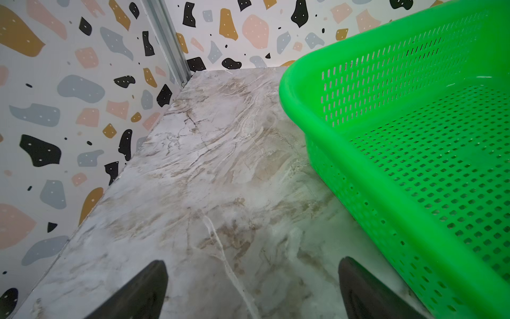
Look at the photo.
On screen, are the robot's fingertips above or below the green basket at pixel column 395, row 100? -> below
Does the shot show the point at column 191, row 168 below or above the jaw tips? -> above
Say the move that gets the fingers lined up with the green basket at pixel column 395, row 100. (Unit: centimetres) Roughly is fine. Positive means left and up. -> -19, 5
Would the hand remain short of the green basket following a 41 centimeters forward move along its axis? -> no
